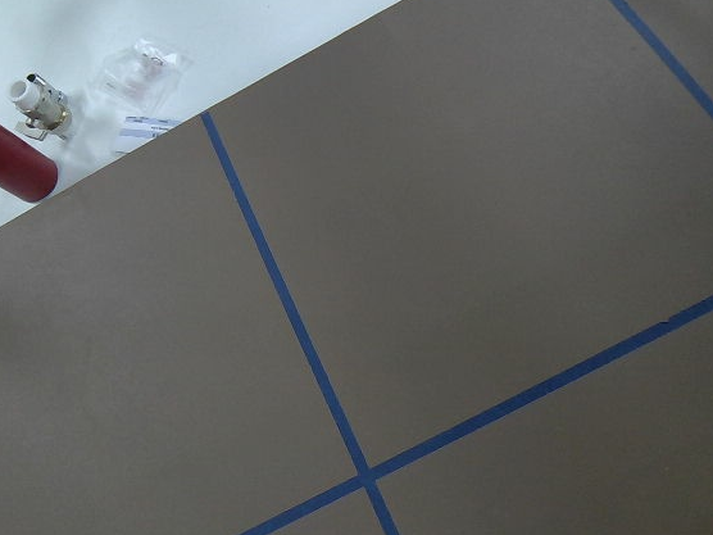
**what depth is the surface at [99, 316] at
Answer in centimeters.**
Roughly 57.7 cm.

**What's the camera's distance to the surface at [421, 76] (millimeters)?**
Roughly 584 mm.

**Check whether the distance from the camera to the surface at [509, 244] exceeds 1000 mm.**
No.

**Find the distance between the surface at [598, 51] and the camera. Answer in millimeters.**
Roughly 553 mm.

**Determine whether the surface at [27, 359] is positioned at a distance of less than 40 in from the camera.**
Yes.

